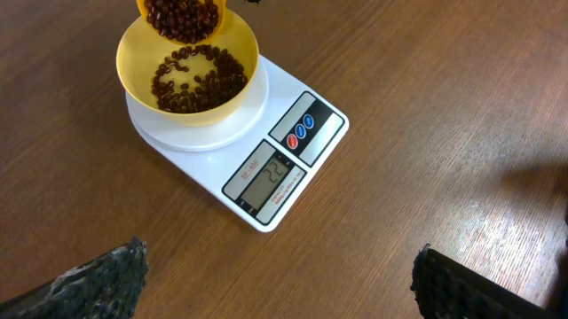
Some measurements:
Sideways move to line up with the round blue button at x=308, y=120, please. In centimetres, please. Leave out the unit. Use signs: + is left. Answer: -2.6
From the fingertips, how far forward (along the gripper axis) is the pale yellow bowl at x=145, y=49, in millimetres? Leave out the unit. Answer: 215
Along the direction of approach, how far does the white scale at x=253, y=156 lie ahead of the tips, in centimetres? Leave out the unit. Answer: 18.8
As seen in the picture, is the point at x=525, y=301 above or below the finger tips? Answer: below
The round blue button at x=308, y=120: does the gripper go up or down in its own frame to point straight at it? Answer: down
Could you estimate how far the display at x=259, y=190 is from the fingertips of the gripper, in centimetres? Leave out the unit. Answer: 18.5
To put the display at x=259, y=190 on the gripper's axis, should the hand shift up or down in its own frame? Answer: down
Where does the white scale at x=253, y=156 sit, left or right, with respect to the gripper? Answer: left
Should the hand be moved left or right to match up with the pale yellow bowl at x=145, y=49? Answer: left
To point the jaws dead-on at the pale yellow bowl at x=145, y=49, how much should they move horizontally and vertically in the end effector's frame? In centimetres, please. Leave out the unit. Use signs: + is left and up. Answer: [13.0, 4.8]
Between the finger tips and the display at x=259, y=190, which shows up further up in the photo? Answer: the display at x=259, y=190
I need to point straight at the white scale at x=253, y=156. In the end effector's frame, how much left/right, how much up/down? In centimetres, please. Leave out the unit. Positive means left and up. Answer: [3.0, -5.0]
